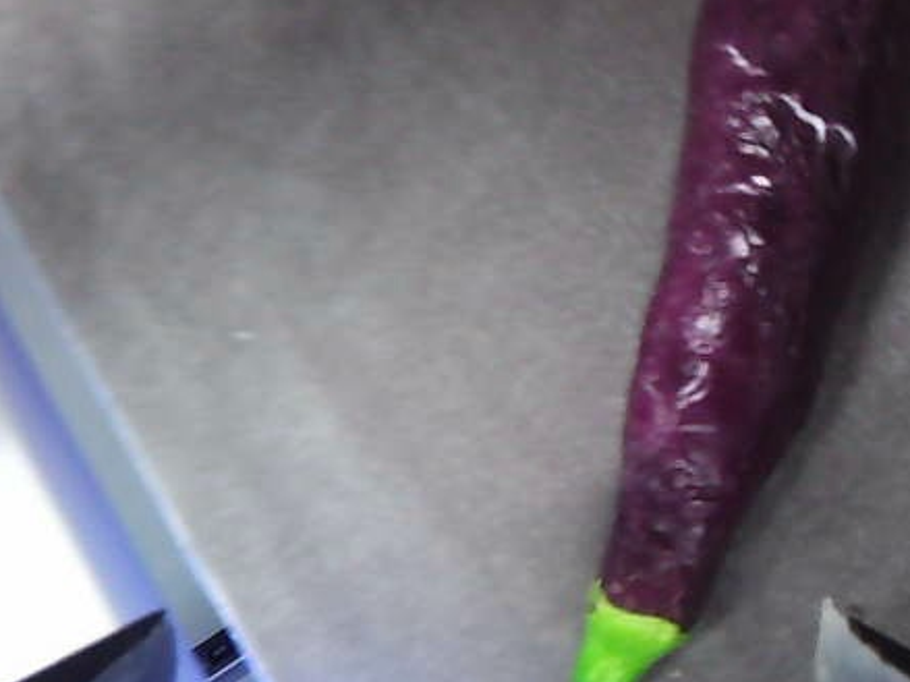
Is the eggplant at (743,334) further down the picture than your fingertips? No
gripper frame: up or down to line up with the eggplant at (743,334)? Up
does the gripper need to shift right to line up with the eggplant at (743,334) Yes
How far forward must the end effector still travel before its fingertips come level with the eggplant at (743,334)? 5.5 cm
